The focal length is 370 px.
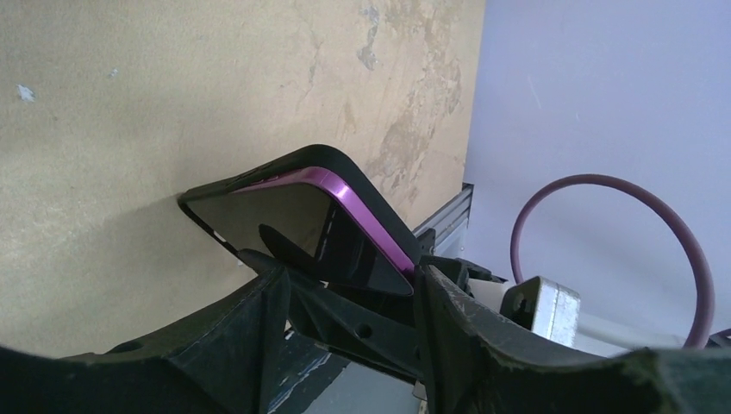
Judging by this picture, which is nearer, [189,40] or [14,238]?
[14,238]

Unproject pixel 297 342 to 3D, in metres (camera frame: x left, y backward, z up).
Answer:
(0.074, -0.375, -0.134)

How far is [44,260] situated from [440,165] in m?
0.510

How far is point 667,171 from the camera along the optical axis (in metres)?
0.568

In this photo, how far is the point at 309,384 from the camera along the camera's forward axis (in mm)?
404

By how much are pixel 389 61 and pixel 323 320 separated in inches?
11.43

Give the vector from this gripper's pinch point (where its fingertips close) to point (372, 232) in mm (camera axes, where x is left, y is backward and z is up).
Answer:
(-8, -1, 16)

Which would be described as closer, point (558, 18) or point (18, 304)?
point (18, 304)

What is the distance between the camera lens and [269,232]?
0.182 m

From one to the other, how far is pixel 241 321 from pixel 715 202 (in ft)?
2.340

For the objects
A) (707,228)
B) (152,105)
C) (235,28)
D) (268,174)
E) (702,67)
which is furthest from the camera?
(707,228)

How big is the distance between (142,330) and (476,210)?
0.656 metres

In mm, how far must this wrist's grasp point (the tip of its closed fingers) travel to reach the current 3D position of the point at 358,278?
25

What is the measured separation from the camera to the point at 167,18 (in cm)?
19.9

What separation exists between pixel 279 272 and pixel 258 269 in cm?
8.0

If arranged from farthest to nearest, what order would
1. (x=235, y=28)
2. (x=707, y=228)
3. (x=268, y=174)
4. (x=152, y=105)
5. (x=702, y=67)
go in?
(x=707, y=228), (x=702, y=67), (x=235, y=28), (x=152, y=105), (x=268, y=174)

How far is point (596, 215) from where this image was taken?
0.645m

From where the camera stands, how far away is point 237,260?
0.284 meters

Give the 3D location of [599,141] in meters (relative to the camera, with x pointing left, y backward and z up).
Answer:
(-0.377, -0.606, 0.113)

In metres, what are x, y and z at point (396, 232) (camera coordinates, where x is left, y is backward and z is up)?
(-0.011, -0.157, -0.009)

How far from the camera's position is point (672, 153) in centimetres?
55.7

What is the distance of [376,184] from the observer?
0.436 meters

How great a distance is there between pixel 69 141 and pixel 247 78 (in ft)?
0.370

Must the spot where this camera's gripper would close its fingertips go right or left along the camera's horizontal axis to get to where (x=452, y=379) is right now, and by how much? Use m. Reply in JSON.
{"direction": "right", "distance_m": 0.026}

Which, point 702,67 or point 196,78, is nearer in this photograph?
point 196,78

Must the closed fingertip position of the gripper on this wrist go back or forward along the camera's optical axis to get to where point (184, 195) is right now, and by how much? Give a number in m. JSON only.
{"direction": "forward", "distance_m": 0.079}

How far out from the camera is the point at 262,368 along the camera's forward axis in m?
0.108
